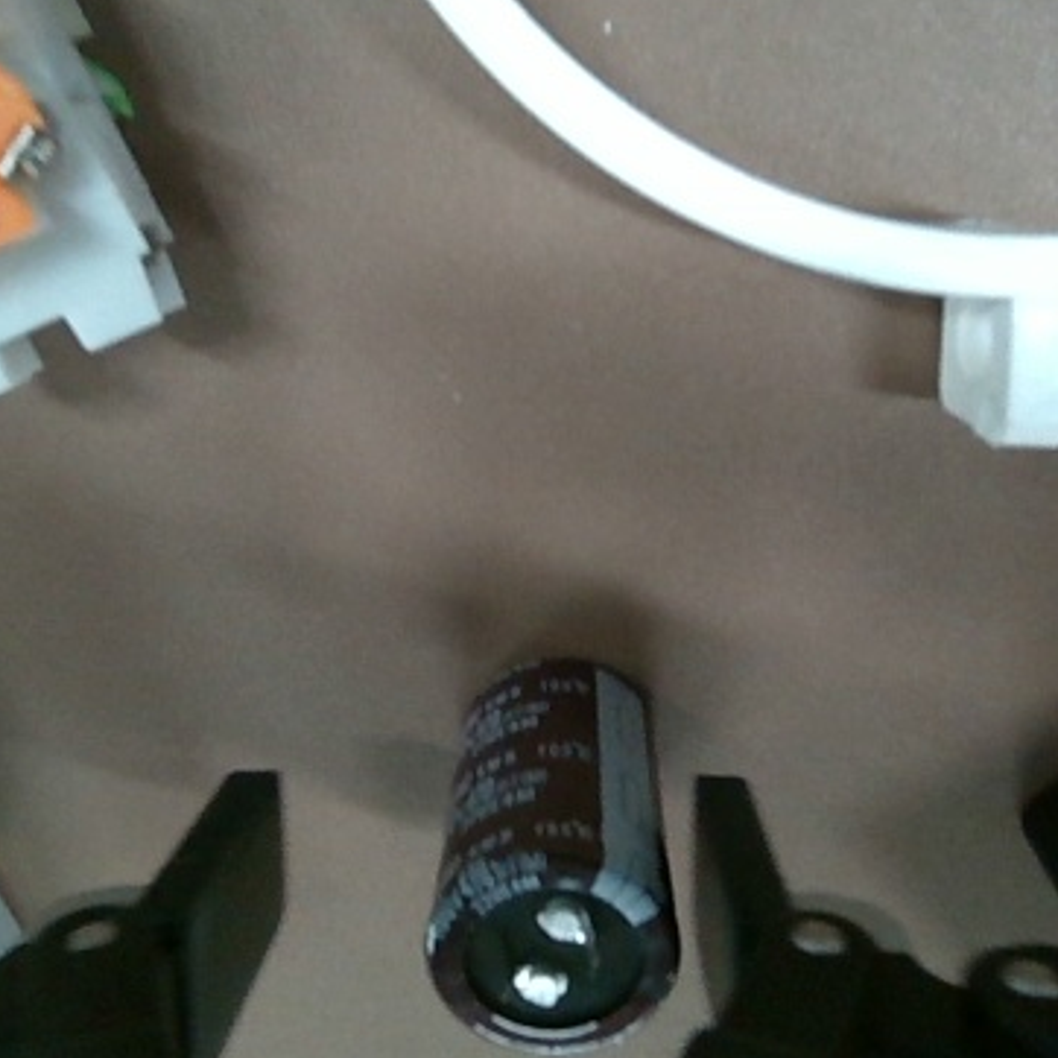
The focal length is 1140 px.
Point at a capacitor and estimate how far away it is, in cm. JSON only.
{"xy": [547, 851], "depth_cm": 12.9}
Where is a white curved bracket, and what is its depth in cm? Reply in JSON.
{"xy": [644, 150], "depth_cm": 12.0}
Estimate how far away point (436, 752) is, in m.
0.17
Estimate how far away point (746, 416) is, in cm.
15.4
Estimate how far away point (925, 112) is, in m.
0.14
